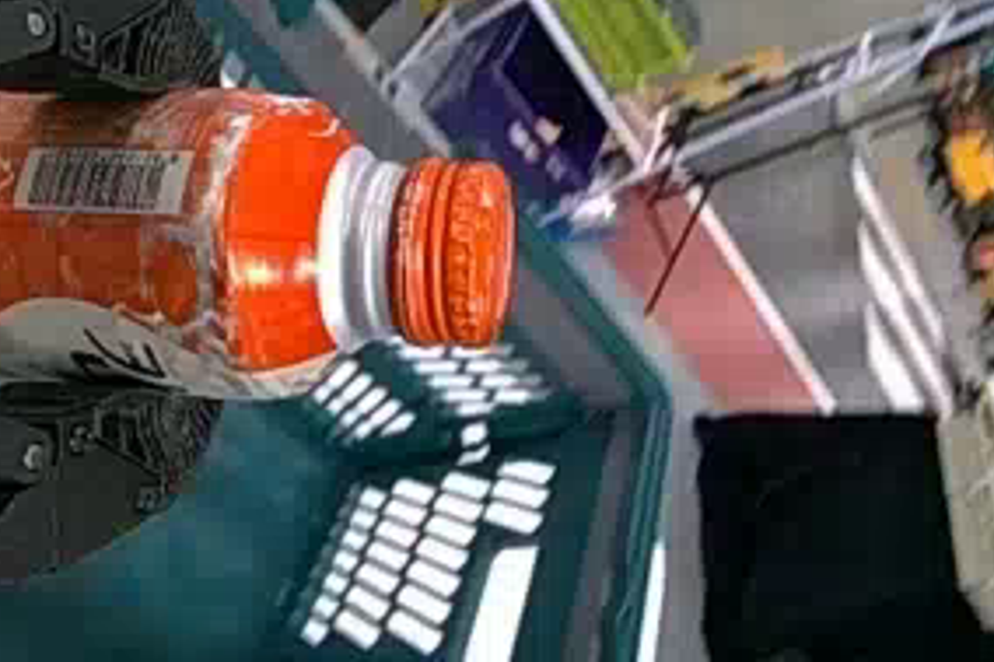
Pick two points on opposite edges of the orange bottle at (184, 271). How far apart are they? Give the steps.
Real size ≈ 5.5 cm
Edge pixels: (183, 386), (187, 92)
Size in the image = sqrt((187 - 183)^2 + (386 - 92)^2) = 294 px
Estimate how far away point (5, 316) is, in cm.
14.1
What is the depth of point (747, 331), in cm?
335.2
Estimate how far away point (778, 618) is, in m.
2.133
